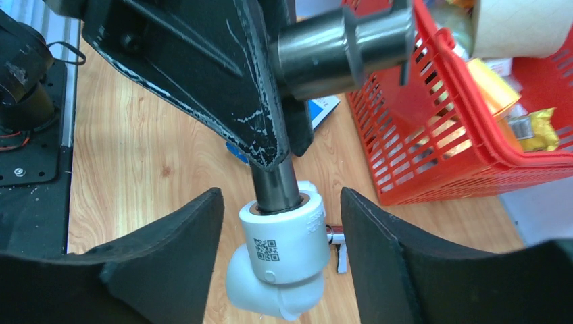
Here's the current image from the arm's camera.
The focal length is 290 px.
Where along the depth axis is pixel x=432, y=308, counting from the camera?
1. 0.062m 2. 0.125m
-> 1
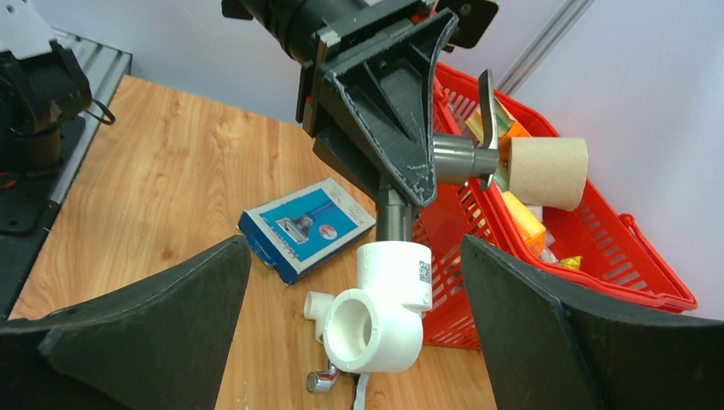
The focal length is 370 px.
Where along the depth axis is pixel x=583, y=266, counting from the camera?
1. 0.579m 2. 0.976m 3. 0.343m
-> 1
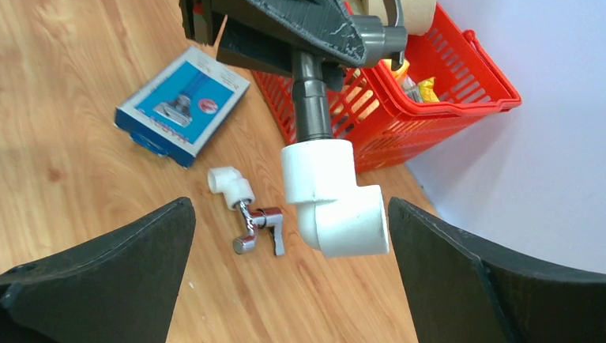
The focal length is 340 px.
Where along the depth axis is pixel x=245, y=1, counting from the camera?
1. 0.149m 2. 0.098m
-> 1
